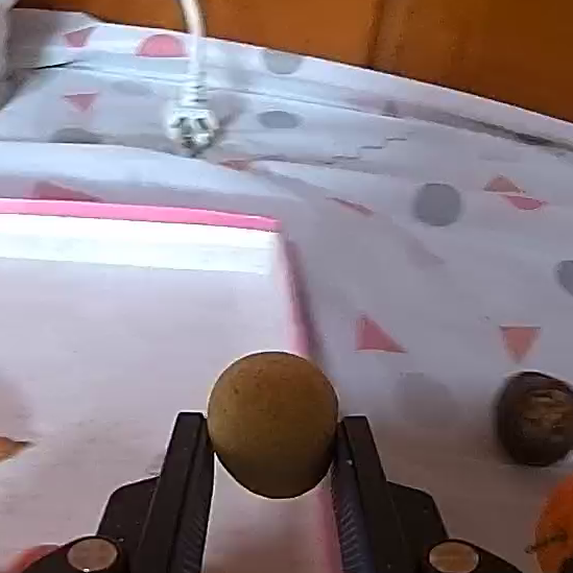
1. Camera directions only: what left/right, up/down and forward/back move takes the round olive-brown fruit at pixel (273, 425) to the pink tray at pixel (85, 210)? In cm, please. Positive means right and down and forward.
(-8, -5, +17)
2. Is the round olive-brown fruit at pixel (273, 425) too wide for a 4.8 cm grip?
nope
